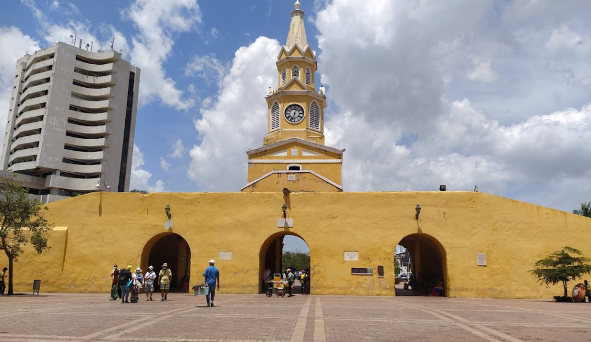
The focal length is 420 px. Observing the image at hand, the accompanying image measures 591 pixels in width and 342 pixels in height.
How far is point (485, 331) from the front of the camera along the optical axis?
790 centimetres

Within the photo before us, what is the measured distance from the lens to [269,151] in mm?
29125

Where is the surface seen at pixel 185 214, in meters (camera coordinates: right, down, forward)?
(-5.01, 1.99, 18.98)

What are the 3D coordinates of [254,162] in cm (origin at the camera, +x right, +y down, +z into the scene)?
(-286, -62, 2889)

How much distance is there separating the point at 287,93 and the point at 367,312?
22.3 metres

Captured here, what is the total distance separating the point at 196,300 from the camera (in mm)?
15102

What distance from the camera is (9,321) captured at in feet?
28.2

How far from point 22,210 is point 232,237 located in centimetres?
880

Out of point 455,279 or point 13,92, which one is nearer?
point 455,279

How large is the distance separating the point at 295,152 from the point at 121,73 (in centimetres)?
4795

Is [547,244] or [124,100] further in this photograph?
[124,100]

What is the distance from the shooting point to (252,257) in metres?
18.2

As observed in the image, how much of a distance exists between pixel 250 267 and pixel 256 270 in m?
0.32

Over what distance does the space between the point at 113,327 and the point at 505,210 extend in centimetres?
1633

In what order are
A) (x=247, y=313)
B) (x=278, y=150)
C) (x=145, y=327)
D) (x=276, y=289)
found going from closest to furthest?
(x=145, y=327)
(x=247, y=313)
(x=276, y=289)
(x=278, y=150)

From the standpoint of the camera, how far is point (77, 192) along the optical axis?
59.2 m

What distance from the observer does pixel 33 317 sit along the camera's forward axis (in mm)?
9211

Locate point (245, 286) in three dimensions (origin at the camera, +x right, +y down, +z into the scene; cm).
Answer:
(-217, 500, 1808)

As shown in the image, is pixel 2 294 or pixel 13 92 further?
pixel 13 92

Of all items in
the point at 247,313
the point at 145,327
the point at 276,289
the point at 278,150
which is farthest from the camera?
the point at 278,150

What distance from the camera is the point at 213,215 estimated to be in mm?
18875

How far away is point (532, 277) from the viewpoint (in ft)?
58.0

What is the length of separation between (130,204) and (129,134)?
51117mm
